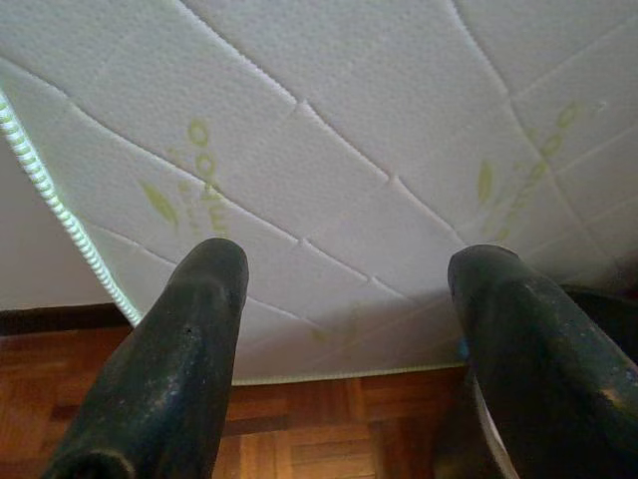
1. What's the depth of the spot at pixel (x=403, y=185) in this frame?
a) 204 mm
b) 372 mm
b) 372 mm
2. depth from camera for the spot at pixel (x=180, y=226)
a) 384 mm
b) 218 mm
a) 384 mm
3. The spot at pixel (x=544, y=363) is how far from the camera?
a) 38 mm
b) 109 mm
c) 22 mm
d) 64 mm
d) 64 mm
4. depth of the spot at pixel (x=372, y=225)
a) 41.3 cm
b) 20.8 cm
a) 41.3 cm
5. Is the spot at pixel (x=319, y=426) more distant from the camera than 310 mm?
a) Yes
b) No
a) Yes
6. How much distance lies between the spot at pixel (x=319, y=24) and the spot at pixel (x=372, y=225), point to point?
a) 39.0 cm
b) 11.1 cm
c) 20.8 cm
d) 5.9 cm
c) 20.8 cm
